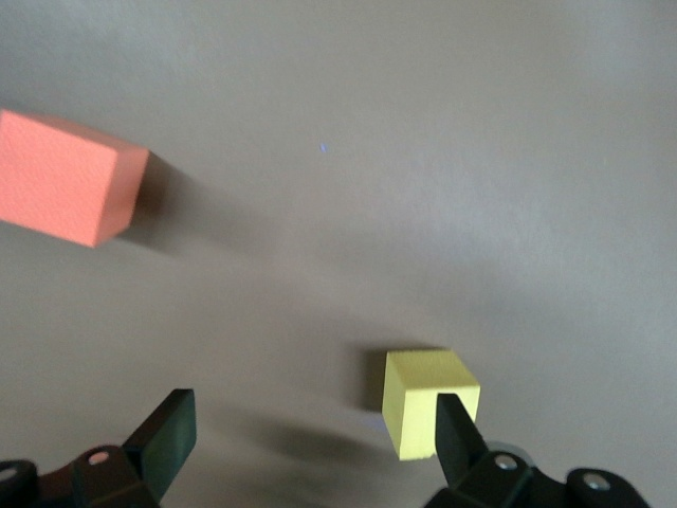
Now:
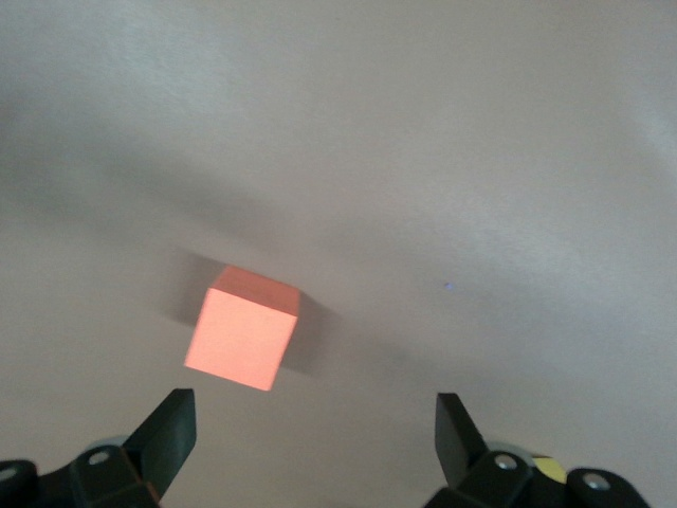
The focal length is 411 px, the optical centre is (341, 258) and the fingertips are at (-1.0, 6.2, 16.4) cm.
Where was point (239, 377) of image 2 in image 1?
[56, 228]
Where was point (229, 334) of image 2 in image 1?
[36, 173]
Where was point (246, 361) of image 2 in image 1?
[63, 208]
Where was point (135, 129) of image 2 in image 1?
out of view
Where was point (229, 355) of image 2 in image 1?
[39, 199]
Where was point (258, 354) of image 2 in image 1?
[77, 198]
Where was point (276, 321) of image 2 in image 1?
[94, 156]
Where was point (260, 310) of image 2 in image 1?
[72, 142]
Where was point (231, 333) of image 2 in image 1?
[39, 172]
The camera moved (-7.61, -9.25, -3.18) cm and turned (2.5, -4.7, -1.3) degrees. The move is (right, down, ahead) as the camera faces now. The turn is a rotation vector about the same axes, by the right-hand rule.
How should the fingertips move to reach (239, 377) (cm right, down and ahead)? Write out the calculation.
Same point in image 1: (56, 228)
Lens distortion: small
Corrected for the turn = (56, 228) rotated by (-2.5, 4.7, 1.3) degrees = (104, 241)
Shift in y = 241 - 377 = -136 px
Pixels from centre = 241 - 258 = -17 px
Depth = (focal length * move down - pixels from centre * move ahead) / shift = (411 * (-9.25) - (-17) * (-3.18)) / (-136) = (-3801.75 - 54.06) / (-136) = -3855.81 / (-136) = 28.4 cm
Right of the camera = (x - centre x) * depth / focal length = (239 - 341) * 28.4 / 411 = -7.0 cm
Down from the camera = (y - centre y) * depth / focal length = (377 - 258) * 28.4 / 411 = 8.2 cm
Offset = (right, down, depth) - fingertips = (-7.0, 8.2, 28.4) - (-1.0, 6.2, 16.4) = (-6.0, 2.0, 12.0) cm
Would the fingertips close on that exact spot? no
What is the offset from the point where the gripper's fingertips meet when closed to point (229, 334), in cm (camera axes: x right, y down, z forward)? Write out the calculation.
Same point in image 1: (36, 173)
Lens distortion: small
Corrected for the turn = (36, 173) rotated by (-2.5, 4.7, 1.3) degrees = (89, 190)
Shift in y = 190 - 334 = -144 px
Pixels from centre = 190 - 258 = -68 px
Depth = (focal length * move down - pixels from centre * move ahead) / shift = (411 * (-9.25) - (-68) * (-3.18)) / (-144) = (-3801.75 - 216.24) / (-144) = -4017.99 / (-144) = 27.9 cm
Right of the camera = (x - centre x) * depth / focal length = (229 - 341) * 27.9 / 411 = -7.6 cm
Down from the camera = (y - centre y) * depth / focal length = (334 - 258) * 27.9 / 411 = 5.2 cm
Offset = (right, down, depth) - fingertips = (-7.6, 5.2, 27.9) - (-1.0, 6.2, 16.4) = (-6.6, -1.0, 11.5) cm
Would the fingertips close on that exact spot? no
